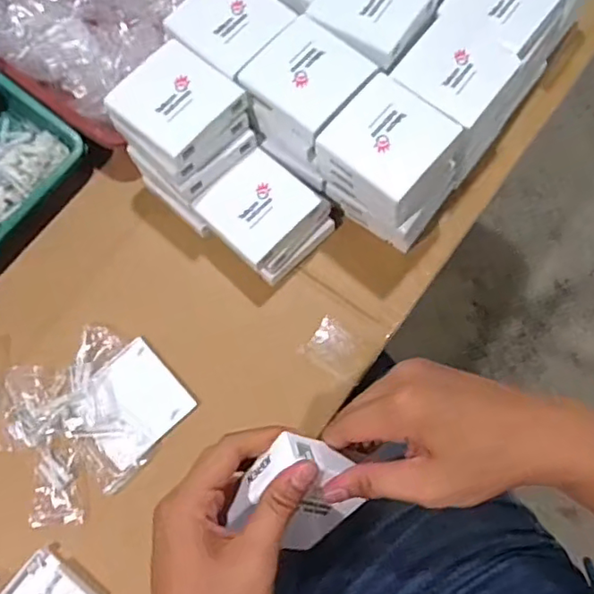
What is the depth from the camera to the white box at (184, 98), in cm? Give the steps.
Edge pixels: (128, 74), (226, 145)
Actual span across the view: about 10.2 cm
Span in pixels = sqrt((226 - 128)^2 + (145 - 74)^2) = 121 px
Focal length: about 580 px
Depth = focal length * actual span / span in pixels = 580 * 10.2 / 121 = 48.9 cm
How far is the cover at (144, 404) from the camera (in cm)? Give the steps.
Edge pixels: (95, 444), (172, 372)
Actual span across the view: about 9.5 cm
Span in pixels = sqrt((172 - 95)^2 + (444 - 372)^2) = 105 px
Depth = focal length * actual span / span in pixels = 580 * 9.5 / 105 = 52.5 cm
